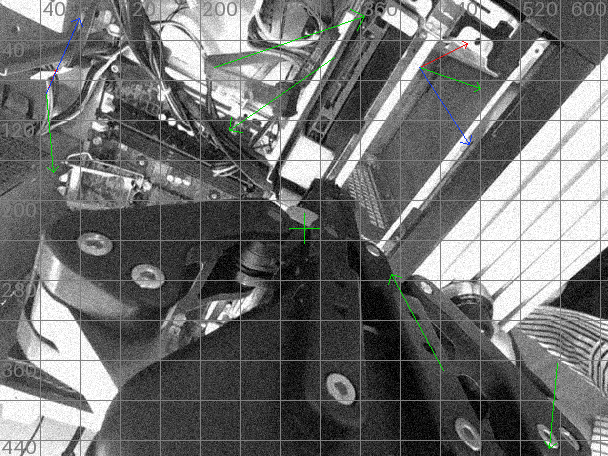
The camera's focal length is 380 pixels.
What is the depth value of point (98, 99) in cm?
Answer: 33.6cm.
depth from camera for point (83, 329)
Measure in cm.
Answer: 6.4cm.
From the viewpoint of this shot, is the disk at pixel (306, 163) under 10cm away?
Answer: No.
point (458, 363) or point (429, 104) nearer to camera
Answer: Point (458, 363).
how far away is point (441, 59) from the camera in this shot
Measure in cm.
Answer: 31.7cm.
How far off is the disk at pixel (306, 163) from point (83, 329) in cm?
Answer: 15.8cm.
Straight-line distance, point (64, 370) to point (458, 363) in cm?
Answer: 9.4cm.
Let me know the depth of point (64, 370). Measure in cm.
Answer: 7.1cm.
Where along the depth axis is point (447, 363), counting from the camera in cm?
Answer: 8.2cm.
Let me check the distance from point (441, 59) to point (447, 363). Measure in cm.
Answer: 30.3cm.
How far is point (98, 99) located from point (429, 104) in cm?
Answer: 28.8cm.
